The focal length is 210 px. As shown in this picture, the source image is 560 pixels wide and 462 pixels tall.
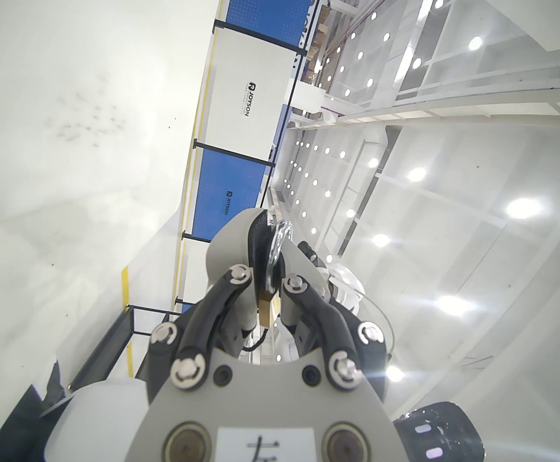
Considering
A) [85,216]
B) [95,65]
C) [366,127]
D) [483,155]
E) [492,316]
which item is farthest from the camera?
[366,127]

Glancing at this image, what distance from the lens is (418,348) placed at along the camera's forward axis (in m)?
6.42

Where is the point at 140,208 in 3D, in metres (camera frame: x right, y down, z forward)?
(-0.258, -0.045, 0.402)

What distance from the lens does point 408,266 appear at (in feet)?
24.00

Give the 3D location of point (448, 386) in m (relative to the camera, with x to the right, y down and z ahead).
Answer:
(4.992, 4.392, 5.423)

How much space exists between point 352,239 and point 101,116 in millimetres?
10217

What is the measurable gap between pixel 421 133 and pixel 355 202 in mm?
3668

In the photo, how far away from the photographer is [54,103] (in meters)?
0.16

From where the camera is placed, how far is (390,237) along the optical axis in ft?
27.15

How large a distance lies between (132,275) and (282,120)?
8.712ft

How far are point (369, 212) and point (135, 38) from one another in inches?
400.90

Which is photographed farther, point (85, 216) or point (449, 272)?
point (449, 272)

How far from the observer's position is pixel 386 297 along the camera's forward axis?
774.8 centimetres

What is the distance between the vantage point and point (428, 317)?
20.920ft

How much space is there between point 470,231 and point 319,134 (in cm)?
914.5

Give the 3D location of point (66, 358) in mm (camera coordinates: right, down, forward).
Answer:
(-1351, 831, 1256)

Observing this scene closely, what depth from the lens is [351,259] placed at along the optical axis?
369.77 inches

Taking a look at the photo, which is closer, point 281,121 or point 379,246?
point 281,121

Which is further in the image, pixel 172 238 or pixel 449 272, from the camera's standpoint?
pixel 449 272

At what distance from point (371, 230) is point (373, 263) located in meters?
1.43

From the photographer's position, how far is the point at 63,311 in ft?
0.82

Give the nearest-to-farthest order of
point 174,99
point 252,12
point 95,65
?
point 95,65 < point 174,99 < point 252,12

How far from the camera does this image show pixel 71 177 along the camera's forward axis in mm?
206
